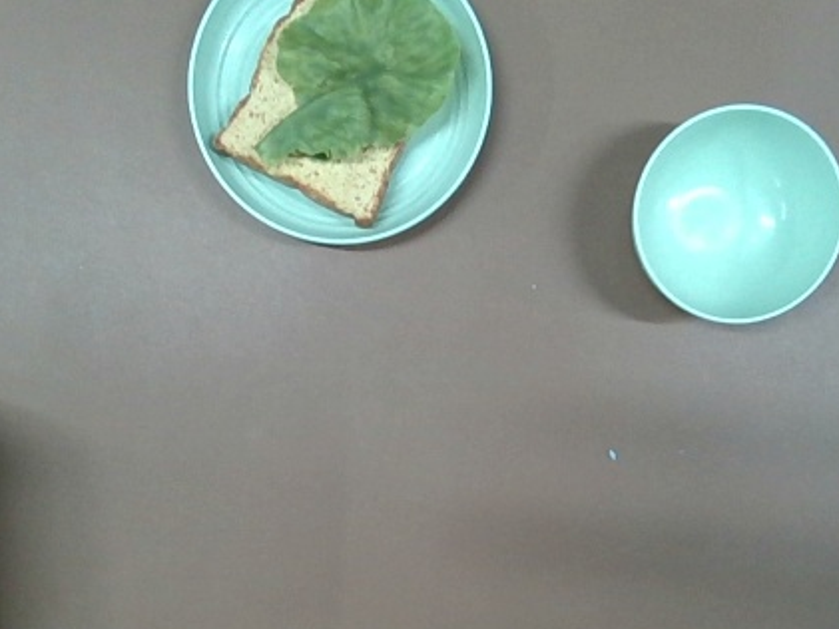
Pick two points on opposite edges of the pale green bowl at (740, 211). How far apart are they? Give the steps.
Physical size ~ 13.5 cm
Opposite edges: (740, 104), (740, 321)
Apparent size = 321 - 104 = 217 px
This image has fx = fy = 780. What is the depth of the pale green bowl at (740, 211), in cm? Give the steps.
Distance = focal length * physical size / apparent size = 780 * 13.5 / 217 = 48.5 cm
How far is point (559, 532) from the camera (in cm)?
56.3
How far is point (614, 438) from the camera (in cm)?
55.4
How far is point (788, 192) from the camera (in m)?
0.504
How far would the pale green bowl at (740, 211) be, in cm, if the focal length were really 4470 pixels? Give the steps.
Distance = focal length * physical size / apparent size = 4470 * 13.5 / 217 = 278.1 cm
